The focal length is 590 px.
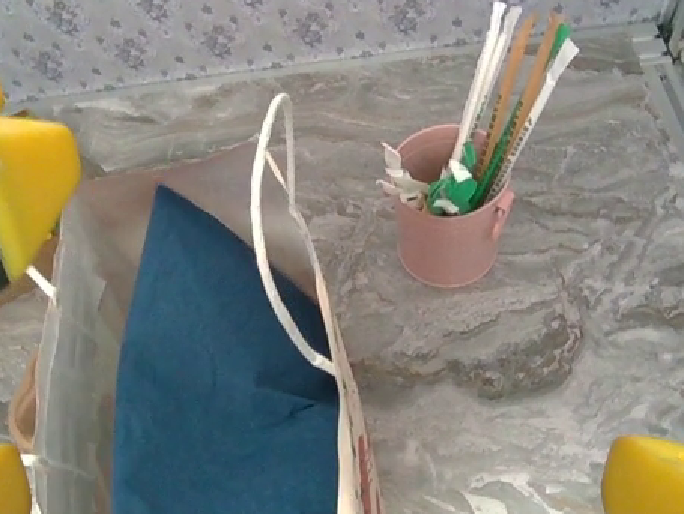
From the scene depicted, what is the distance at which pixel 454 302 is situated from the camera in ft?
1.750

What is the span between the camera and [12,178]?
0.124m

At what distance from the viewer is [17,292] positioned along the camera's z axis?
592 millimetres

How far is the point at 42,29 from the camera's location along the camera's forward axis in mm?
689

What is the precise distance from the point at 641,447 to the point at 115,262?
0.294m

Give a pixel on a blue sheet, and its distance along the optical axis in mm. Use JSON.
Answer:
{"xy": [220, 400], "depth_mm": 266}

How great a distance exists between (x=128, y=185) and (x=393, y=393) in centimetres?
28.9

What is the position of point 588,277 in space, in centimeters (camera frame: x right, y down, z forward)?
(21.7, 1.8, 53.0)

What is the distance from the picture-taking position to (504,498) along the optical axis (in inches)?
17.58

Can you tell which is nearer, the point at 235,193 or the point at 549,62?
the point at 235,193

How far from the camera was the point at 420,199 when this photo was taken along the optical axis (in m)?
0.368

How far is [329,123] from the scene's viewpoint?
66.6 centimetres

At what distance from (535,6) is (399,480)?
54.8cm

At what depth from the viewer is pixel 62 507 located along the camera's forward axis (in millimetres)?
235

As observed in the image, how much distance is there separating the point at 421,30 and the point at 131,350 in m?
0.585

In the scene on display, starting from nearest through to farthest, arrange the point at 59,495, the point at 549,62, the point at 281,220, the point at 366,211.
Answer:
the point at 59,495 → the point at 281,220 → the point at 549,62 → the point at 366,211

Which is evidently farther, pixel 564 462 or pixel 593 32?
pixel 593 32

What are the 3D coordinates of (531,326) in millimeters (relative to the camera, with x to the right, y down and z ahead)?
(162, 60, 513)
